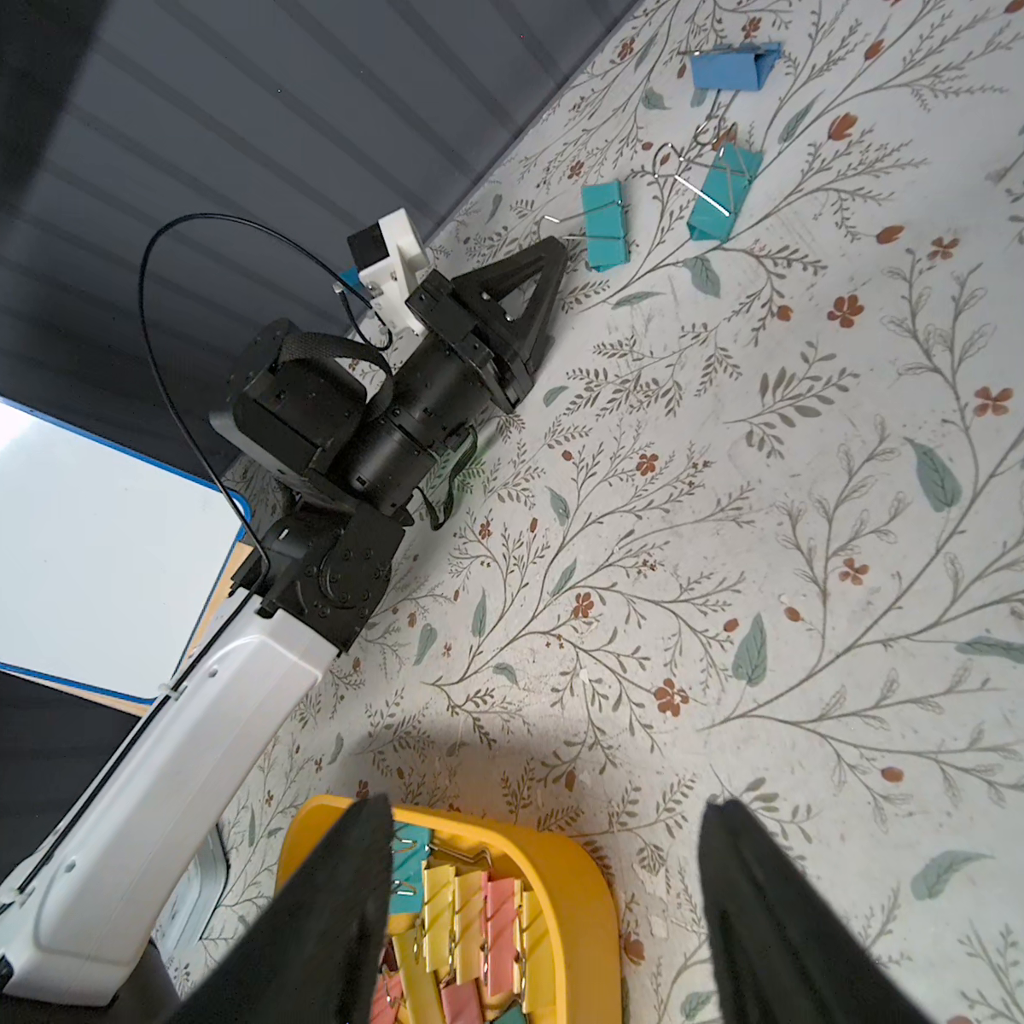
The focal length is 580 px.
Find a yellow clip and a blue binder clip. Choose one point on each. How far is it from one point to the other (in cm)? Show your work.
Yellow clip: pixel (442, 876), depth ≈ 35.7 cm
Blue binder clip: pixel (738, 69), depth ≈ 35.6 cm
Offset across the image ≈ 50.2 cm
Depth offset = 35.7 - 35.6 = 0.1 cm
Total distance = √(offset across the image² + depth offset²) = √(50.2² + 0.1²) = 50.2 cm
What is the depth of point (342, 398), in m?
0.333
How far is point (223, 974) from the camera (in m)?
0.061
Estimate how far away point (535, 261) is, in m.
0.385
